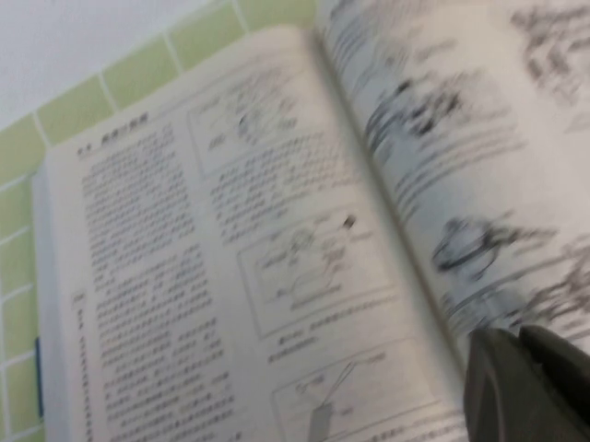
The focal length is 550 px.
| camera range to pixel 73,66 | 38 cm. |
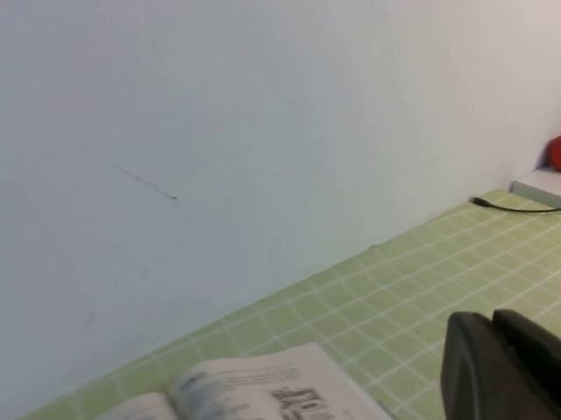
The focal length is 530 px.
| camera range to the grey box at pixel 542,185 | 107 cm. |
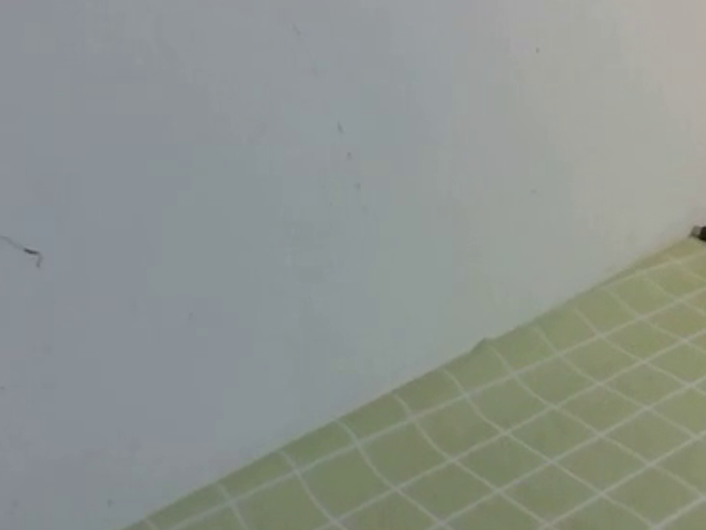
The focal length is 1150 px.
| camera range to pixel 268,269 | 67 cm. |
